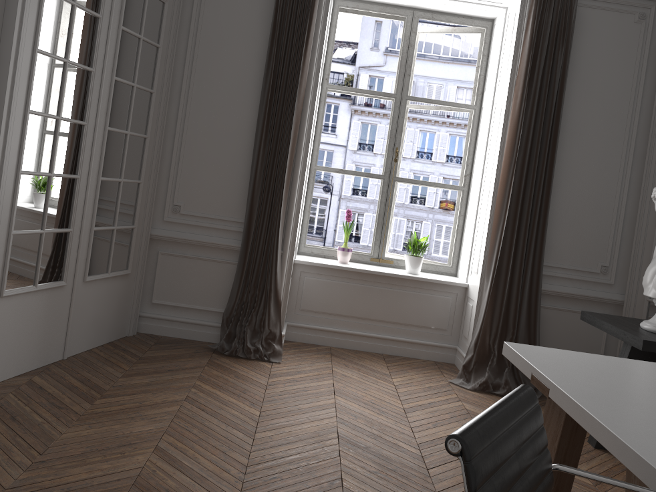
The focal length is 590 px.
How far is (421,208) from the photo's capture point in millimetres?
8164

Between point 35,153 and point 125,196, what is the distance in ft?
3.12

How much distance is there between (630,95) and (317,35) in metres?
2.50

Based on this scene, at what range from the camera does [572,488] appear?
311 centimetres

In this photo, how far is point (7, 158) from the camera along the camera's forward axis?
3.04 m

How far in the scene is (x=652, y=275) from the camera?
142 inches

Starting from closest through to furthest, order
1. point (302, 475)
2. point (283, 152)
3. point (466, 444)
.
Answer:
1. point (466, 444)
2. point (302, 475)
3. point (283, 152)

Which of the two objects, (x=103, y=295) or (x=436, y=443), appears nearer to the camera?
(x=436, y=443)

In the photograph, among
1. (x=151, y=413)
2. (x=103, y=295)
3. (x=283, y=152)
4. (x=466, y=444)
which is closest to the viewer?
(x=466, y=444)

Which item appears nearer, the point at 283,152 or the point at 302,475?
the point at 302,475

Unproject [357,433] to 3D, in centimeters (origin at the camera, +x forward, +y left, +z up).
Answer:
(338, -16, -103)

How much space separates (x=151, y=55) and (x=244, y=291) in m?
1.87

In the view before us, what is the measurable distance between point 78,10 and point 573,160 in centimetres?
370

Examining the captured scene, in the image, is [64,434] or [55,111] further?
[55,111]

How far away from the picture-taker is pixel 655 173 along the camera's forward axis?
4471mm

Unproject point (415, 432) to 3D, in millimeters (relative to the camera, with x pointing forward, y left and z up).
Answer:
(3522, -503, -1068)

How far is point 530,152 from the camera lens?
4.53 meters

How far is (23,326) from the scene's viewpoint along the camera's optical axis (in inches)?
135

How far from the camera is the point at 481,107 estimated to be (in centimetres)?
523

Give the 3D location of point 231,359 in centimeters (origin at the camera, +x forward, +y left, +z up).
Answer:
(434, 70, -81)

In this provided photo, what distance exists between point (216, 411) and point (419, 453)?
1.13 metres

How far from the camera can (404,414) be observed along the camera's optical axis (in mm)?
3780

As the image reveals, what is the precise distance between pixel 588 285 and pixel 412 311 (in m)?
1.41
